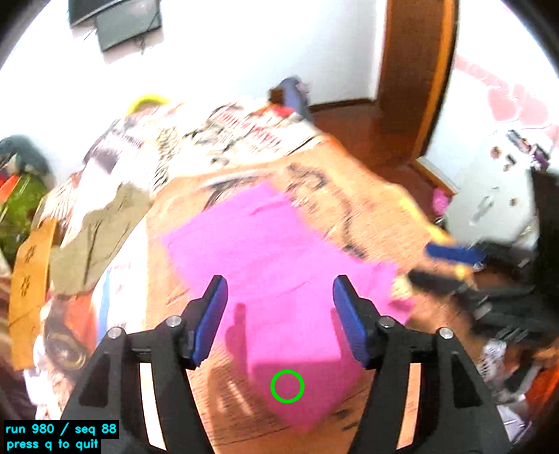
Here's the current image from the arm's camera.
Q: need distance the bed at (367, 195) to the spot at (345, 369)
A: ~28.2 centimetres
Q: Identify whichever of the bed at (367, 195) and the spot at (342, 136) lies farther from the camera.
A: The spot at (342, 136), I'd say.
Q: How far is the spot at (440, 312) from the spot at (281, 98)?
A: approx 101.2 centimetres
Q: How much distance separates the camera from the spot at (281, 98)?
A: 89.4 centimetres.
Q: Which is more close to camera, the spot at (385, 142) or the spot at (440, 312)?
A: The spot at (440, 312) is nearer the lens.
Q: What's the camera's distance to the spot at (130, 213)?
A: About 36.3 centimetres.
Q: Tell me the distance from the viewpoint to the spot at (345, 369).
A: 13.9 centimetres from the camera.
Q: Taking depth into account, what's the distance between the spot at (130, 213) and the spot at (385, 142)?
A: About 169.8 centimetres, straight-line.
